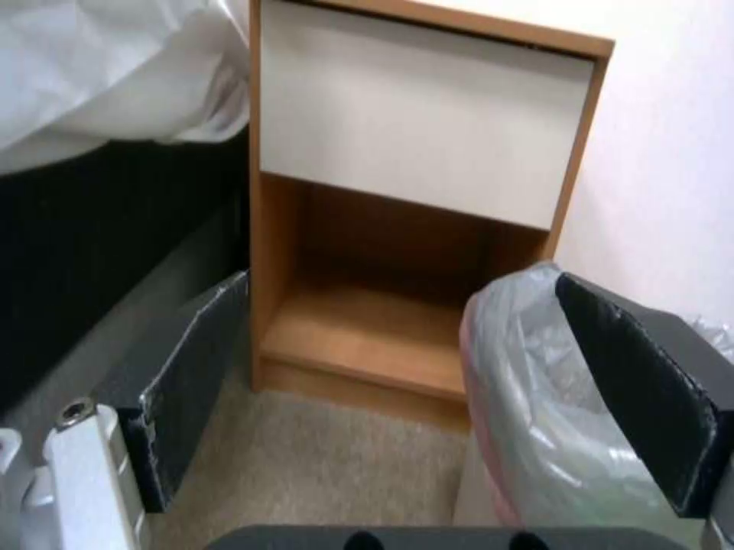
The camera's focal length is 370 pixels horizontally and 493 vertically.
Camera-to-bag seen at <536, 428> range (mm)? 217 millimetres
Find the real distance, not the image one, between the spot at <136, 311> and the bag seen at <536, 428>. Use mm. 428 millimetres
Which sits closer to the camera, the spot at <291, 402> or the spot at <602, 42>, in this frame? the spot at <602, 42>
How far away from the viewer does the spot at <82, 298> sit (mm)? 319 millimetres
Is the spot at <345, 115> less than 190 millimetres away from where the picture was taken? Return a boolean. false
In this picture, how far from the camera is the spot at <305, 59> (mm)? 407 millimetres
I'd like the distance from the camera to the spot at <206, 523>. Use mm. 435 millimetres
